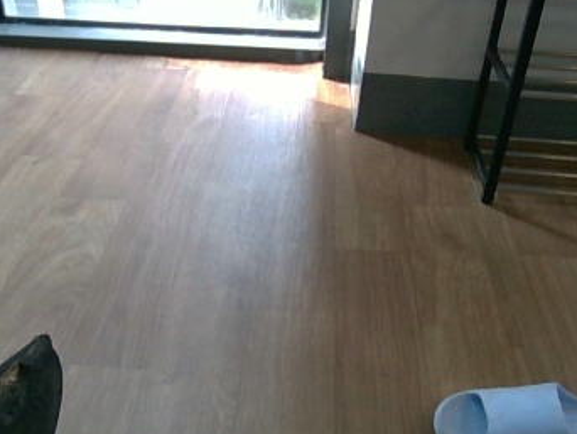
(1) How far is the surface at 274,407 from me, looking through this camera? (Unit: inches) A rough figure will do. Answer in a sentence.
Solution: The distance between the lens and the surface at 274,407 is 29in.
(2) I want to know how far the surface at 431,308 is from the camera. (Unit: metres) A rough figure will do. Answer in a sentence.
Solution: The surface at 431,308 has a depth from the camera of 0.88m.
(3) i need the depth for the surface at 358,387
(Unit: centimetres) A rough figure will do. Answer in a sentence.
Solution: The estimated depth of the surface at 358,387 from the camera is 76cm.
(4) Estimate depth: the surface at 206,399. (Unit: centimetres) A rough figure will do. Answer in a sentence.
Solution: Relative to the camera, the surface at 206,399 sits at a depth of 73cm.
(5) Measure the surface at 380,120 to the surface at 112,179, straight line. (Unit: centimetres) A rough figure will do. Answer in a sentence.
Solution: The distance from the surface at 380,120 to the surface at 112,179 is 52cm.
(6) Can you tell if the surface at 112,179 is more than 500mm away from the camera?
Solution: Yep
